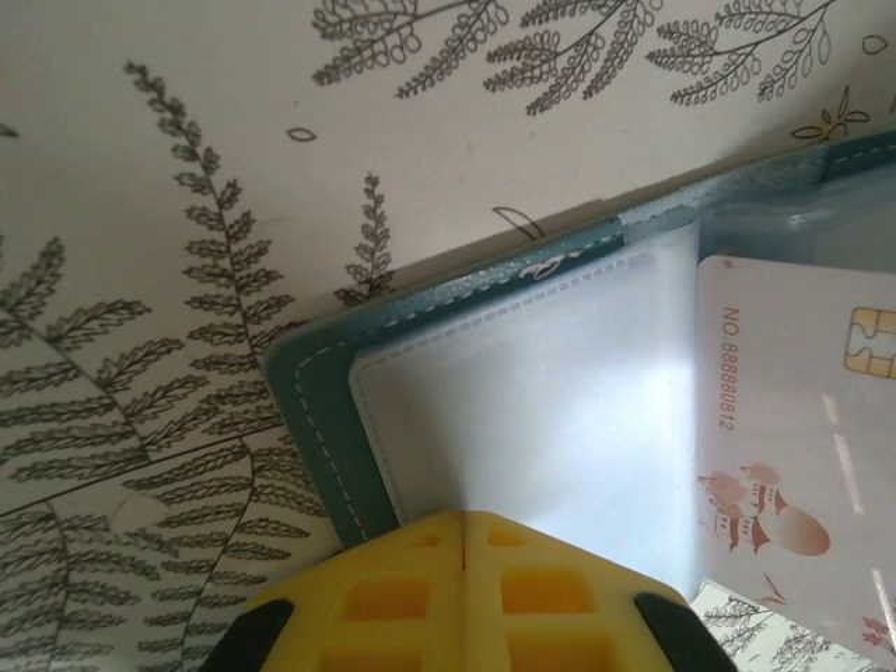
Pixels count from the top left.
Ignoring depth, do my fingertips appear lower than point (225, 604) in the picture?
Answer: no
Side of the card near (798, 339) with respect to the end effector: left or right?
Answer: right
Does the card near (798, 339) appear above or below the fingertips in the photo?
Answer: above
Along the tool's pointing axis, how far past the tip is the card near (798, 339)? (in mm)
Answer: 7
